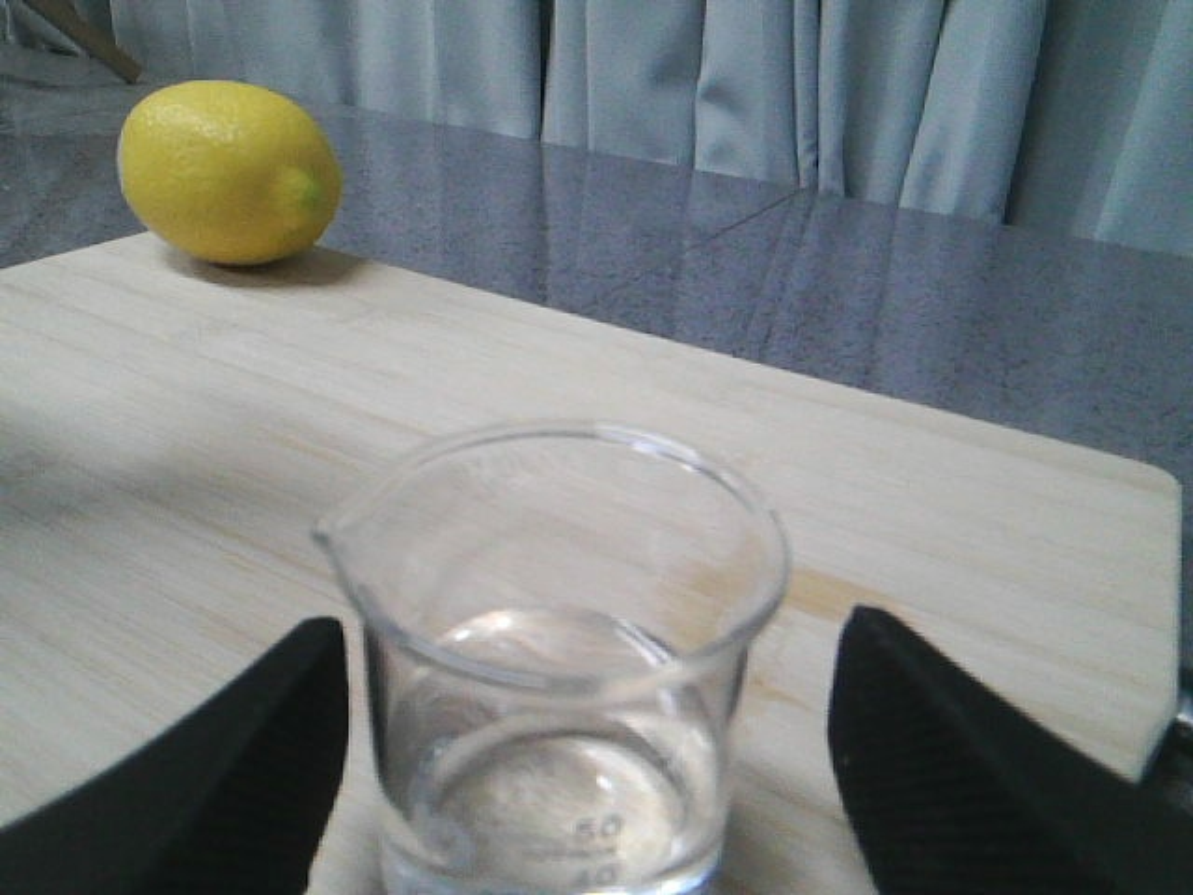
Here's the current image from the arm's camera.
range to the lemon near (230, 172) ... 12 inches
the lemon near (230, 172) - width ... 3 inches
